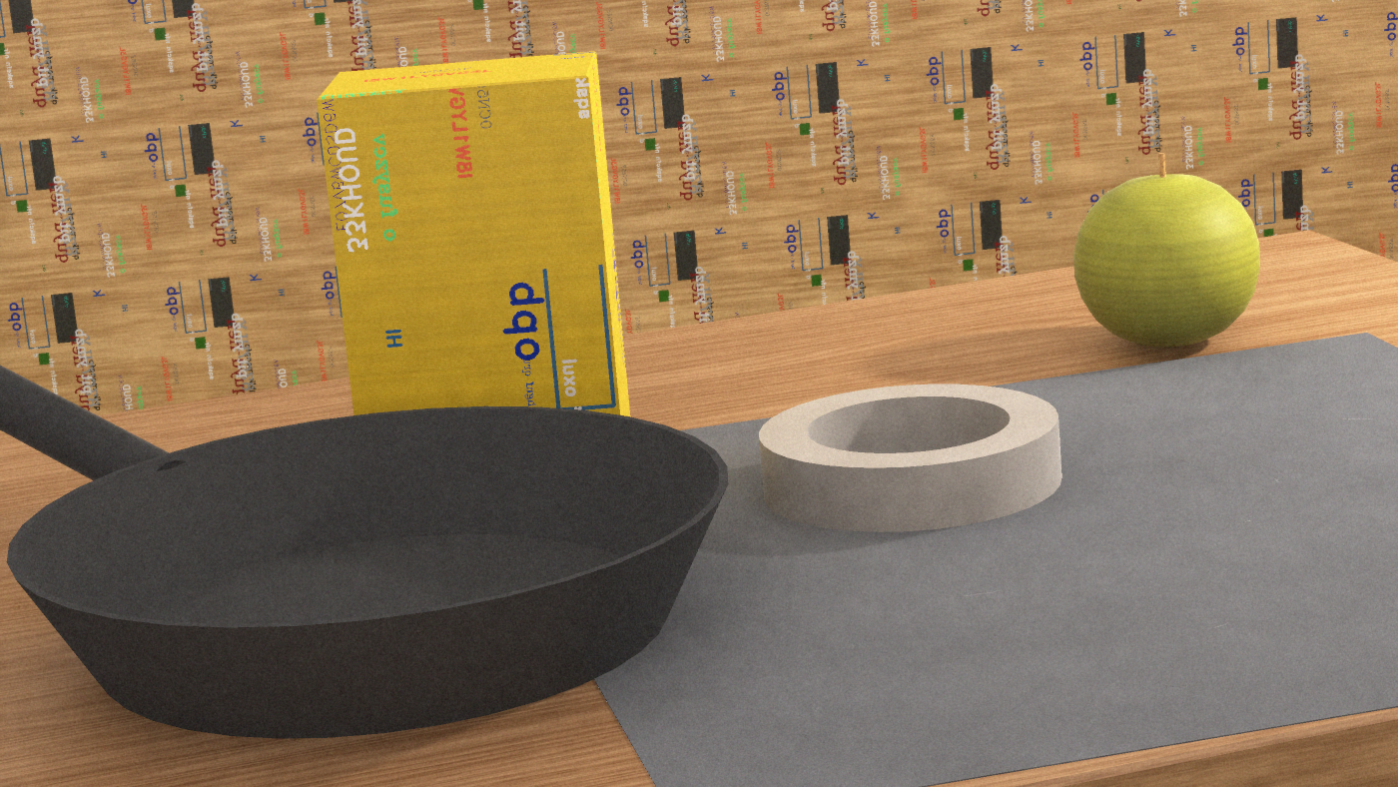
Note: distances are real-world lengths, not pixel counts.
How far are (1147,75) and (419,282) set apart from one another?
324.6 cm

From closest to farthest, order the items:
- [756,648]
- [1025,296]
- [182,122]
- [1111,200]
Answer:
[756,648], [1111,200], [1025,296], [182,122]

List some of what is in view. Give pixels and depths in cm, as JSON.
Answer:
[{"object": "box", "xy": [474, 236], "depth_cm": 112.7}]

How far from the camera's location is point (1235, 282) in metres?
1.262

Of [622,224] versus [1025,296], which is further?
[622,224]

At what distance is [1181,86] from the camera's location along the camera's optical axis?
14.023 ft

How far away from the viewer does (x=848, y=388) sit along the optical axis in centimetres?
127.5

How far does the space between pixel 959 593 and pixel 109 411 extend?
11.101 feet

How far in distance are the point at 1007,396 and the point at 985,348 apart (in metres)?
0.174

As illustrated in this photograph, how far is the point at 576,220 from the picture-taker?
112.5 cm

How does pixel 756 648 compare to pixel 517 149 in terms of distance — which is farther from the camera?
pixel 517 149

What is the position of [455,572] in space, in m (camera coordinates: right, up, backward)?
(-0.086, -0.063, -1.061)

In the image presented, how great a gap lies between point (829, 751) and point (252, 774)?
174 mm

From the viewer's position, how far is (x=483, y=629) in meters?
0.907

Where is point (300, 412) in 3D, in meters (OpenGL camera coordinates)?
(-0.174, -0.008, -1.312)

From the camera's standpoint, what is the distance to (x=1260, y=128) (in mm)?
4299

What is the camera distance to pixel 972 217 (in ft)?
14.096

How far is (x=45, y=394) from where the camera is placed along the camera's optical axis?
1.137m
